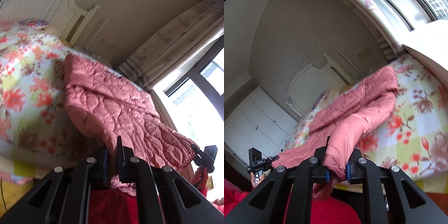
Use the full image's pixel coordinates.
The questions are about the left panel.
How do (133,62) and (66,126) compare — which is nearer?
(66,126)

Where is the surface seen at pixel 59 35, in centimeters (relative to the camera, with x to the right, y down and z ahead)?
(-60.2, -88.5, 87.8)

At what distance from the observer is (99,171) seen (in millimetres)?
75

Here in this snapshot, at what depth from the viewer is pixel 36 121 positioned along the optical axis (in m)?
0.195

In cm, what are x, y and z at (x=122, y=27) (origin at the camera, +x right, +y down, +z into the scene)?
(12.2, -101.1, 98.1)

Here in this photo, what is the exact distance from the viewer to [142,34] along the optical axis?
3.475 feet

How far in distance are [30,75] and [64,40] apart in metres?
1.038

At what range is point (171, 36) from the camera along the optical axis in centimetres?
77.5

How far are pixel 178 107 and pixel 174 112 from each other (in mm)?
365

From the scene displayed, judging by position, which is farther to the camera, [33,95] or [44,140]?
[33,95]

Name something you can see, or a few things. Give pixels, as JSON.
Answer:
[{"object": "bright window", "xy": [199, 107]}]

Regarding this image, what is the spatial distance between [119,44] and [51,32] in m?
0.826

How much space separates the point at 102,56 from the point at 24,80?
119.6 centimetres

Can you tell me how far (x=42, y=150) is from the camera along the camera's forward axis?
0.166 meters

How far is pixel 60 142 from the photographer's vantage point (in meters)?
0.202

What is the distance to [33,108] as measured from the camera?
207 mm

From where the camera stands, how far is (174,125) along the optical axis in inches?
25.31

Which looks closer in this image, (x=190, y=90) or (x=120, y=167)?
(x=120, y=167)
